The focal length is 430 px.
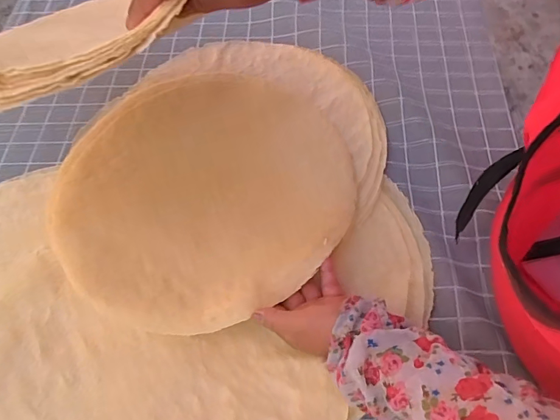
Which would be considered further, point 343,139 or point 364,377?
point 343,139

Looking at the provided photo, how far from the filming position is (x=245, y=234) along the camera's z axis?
50.7cm

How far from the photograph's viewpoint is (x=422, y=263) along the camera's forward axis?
0.490 metres

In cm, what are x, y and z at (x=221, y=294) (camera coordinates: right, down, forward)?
(-6.1, 8.9, 46.3)

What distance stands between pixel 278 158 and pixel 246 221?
0.107m

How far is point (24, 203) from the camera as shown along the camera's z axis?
0.583 metres

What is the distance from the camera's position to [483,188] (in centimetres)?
41.2

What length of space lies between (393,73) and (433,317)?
35.8 centimetres

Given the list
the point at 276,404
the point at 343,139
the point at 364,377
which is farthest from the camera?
the point at 343,139

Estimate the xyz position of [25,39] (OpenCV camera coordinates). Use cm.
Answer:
(-20.6, -13.9, 37.1)

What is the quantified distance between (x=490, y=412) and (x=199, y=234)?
348 millimetres

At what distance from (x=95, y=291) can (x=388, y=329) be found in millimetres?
310

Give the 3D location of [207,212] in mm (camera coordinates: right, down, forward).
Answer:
(-87, 2, 534)

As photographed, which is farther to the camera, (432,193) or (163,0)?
(432,193)

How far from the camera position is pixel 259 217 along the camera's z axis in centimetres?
52.0

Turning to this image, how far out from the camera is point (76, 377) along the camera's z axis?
18.14 inches

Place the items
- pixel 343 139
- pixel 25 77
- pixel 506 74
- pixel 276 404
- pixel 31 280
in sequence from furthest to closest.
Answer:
pixel 506 74 → pixel 343 139 → pixel 31 280 → pixel 276 404 → pixel 25 77

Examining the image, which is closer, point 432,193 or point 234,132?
point 432,193

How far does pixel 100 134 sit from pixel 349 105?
1.138 feet

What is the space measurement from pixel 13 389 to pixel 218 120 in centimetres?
38.6

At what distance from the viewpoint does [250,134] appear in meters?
0.600

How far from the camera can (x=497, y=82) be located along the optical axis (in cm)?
62.8

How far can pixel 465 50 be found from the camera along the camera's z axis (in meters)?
0.661
